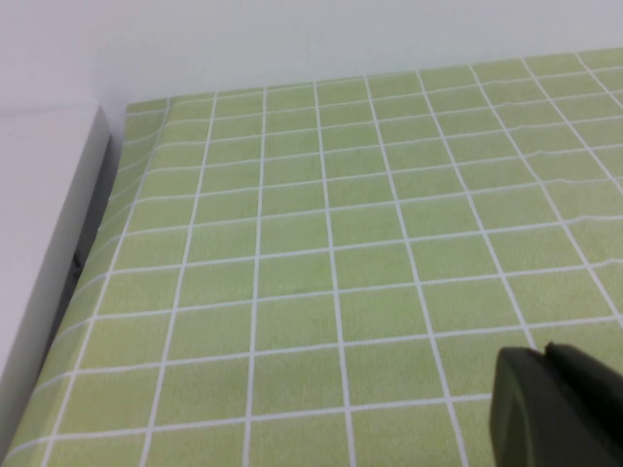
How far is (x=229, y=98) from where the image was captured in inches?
25.62

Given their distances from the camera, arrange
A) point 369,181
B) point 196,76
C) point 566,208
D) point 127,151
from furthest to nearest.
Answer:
point 196,76
point 127,151
point 369,181
point 566,208

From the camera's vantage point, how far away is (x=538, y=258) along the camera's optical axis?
0.413m

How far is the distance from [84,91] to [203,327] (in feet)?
1.247

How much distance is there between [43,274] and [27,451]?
160 millimetres

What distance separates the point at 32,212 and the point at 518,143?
1.406 feet

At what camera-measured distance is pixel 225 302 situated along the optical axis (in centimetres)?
40.9

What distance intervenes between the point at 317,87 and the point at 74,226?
29.7cm

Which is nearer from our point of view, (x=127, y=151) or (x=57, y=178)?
(x=57, y=178)

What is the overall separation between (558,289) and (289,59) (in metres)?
0.380

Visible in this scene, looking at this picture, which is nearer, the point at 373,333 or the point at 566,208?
the point at 373,333

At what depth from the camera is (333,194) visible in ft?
1.631

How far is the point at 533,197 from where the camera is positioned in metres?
0.468

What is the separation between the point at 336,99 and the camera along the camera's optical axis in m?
0.627

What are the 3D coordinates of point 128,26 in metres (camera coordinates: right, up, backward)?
(-0.181, 0.223, -0.604)

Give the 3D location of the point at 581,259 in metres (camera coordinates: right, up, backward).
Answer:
(0.187, -0.009, -0.408)

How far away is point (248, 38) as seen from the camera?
24.24 inches

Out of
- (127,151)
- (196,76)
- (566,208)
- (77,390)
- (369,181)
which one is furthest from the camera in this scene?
(196,76)

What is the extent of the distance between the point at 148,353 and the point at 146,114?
35.0 centimetres

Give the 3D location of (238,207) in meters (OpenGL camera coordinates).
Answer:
(-0.059, 0.033, -0.495)

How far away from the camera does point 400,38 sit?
622 mm

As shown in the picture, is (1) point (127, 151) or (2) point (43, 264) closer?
(2) point (43, 264)

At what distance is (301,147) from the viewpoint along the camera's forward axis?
1.839 ft
